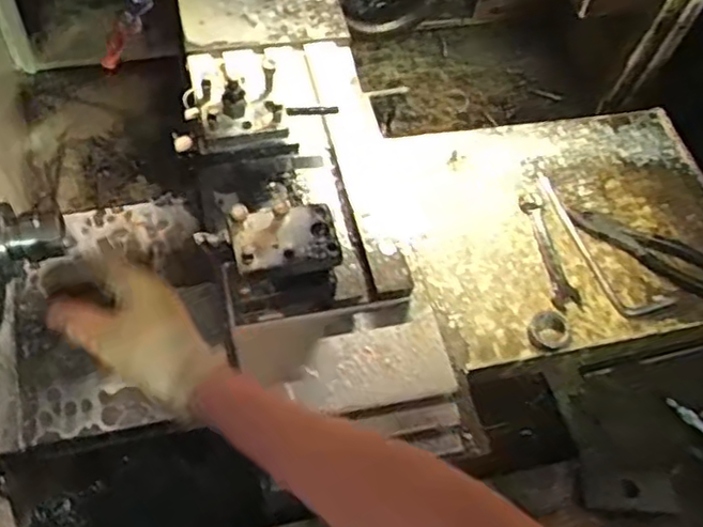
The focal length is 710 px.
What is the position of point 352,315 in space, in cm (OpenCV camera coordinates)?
(0.1, 5.1, 69.6)

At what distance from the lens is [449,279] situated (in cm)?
81.3

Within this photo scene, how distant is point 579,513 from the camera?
930 millimetres

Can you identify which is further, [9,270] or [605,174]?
[605,174]

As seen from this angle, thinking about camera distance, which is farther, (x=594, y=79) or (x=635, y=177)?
(x=594, y=79)

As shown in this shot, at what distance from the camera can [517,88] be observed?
1.365m

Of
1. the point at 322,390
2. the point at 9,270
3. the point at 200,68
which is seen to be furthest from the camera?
the point at 200,68

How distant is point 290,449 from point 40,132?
2.901 feet

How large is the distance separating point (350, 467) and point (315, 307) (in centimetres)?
23.2

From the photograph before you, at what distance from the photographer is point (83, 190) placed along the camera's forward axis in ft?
3.625

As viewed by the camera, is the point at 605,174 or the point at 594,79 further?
the point at 594,79

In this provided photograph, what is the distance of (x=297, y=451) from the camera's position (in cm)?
49.2

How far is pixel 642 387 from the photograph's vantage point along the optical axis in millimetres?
980

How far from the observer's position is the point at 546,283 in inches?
31.99

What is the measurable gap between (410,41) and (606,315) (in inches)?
28.22

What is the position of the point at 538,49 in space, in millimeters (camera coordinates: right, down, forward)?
(327, -374, 1250)

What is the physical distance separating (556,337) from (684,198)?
0.256m

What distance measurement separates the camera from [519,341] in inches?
30.50

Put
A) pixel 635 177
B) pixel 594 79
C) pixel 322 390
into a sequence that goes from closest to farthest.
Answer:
pixel 322 390, pixel 635 177, pixel 594 79

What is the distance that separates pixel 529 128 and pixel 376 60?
406 mm

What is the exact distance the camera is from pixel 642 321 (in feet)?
2.657

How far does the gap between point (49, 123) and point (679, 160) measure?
3.153ft

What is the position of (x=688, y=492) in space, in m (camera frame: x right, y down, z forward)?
(0.429, 0.291, 0.921)
